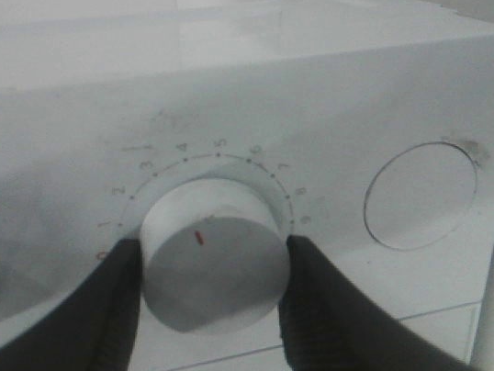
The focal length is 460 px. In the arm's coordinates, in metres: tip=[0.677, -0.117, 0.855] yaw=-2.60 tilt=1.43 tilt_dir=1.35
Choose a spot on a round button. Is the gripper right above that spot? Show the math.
Round button: at (214, 251)
Going straight down, the gripper lands at: (208, 273)
Offset right in the picture ~ -0.003 m
Offset up in the picture ~ 0.017 m
Picture right, in the arm's axes = (cos(yaw), sin(yaw)) = (cos(-2.60), sin(-2.60)) = (-0.857, -0.516)
Picture up, in the arm's axes = (-sin(yaw), cos(yaw)) = (0.516, -0.857)
Move = offset right * picture right + offset up * picture up = -0.003 * (-0.857, -0.516) + 0.017 * (0.516, -0.857) = (0.011, -0.013) m
New position = tip + move = (0.677, -0.117) + (0.011, -0.013) = (0.688, -0.130) m
Distance to move = sqrt(0.011**2 + (-0.013)**2) = 0.017 m
Lined up (within 0.02 m)? 0.017 < 0.02, so yes
